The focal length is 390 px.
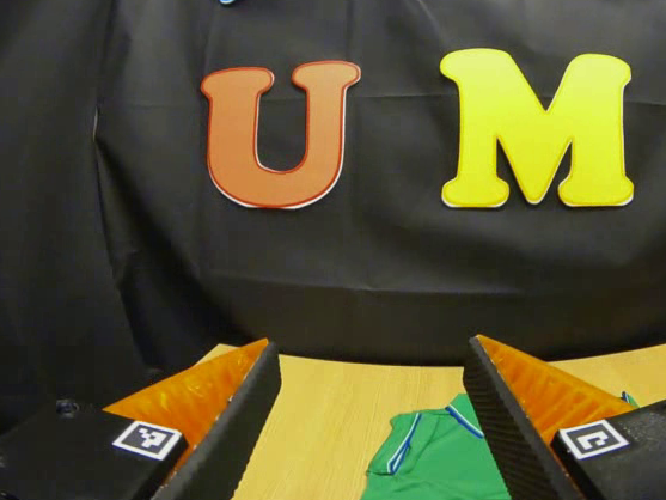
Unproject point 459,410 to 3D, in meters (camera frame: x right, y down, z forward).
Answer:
(0.176, 0.279, 0.502)

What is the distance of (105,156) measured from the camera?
67.1 cm

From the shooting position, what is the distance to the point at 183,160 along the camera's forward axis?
26.24 inches

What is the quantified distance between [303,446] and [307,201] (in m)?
0.437

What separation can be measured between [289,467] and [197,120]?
66.4 centimetres

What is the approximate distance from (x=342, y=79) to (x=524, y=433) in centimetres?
62.0

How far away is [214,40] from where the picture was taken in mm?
618

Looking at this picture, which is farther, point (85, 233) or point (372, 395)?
point (85, 233)

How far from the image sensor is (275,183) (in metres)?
0.645

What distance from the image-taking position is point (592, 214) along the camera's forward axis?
0.523 metres

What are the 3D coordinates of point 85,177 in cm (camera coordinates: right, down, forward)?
(-51.0, -14.0, 65.0)

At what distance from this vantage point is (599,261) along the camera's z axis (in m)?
0.539

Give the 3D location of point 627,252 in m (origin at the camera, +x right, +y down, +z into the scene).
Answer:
(0.504, 0.028, 0.523)

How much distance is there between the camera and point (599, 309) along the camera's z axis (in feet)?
1.844

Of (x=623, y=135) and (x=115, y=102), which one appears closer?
(x=623, y=135)

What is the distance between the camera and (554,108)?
1.609 feet

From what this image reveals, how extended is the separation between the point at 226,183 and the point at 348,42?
0.357 m

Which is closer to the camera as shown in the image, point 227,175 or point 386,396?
point 386,396

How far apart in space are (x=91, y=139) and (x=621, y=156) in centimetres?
99.6

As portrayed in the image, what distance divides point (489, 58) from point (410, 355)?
602 millimetres

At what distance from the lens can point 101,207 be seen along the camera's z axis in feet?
2.265
